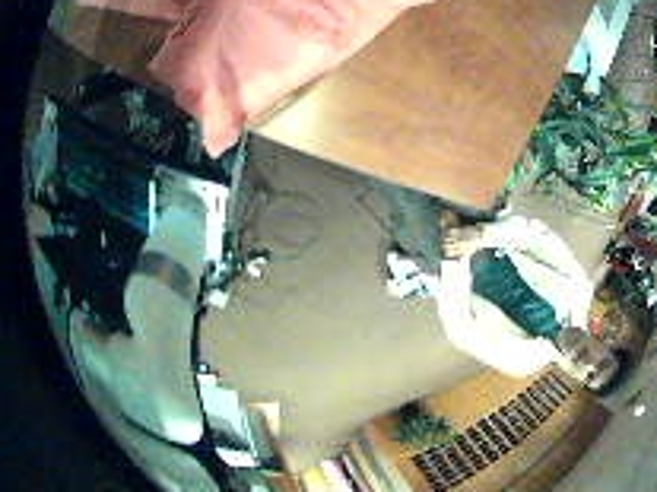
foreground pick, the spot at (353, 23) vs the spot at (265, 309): The spot at (353, 23).
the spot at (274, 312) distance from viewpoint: 66.8 inches.
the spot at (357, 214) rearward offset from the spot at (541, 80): 41.7 inches.
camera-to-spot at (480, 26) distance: 7.5 inches.
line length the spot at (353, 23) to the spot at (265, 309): 65.2 inches.
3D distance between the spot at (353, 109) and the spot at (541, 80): 14.3 inches.
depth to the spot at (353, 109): 10.9 inches.
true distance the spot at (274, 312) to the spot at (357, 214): 34.8 inches.
